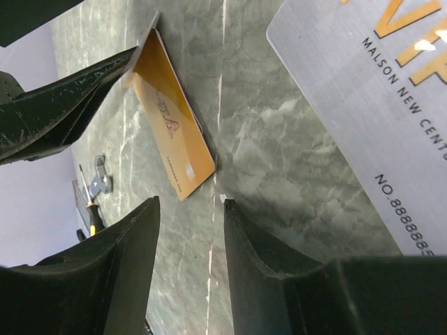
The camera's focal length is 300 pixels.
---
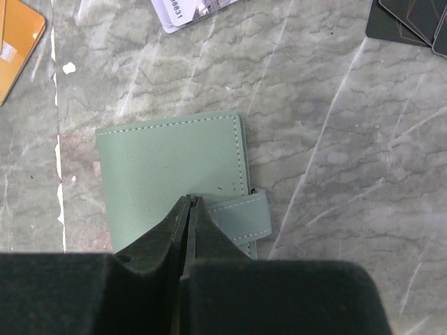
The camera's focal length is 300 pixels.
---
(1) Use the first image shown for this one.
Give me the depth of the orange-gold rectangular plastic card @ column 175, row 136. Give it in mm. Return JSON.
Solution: {"answer_mm": 179}
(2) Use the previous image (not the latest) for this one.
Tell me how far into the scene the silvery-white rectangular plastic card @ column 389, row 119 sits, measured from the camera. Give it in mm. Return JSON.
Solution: {"answer_mm": 78}
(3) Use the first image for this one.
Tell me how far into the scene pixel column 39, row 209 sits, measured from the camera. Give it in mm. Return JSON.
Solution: {"answer_mm": 644}
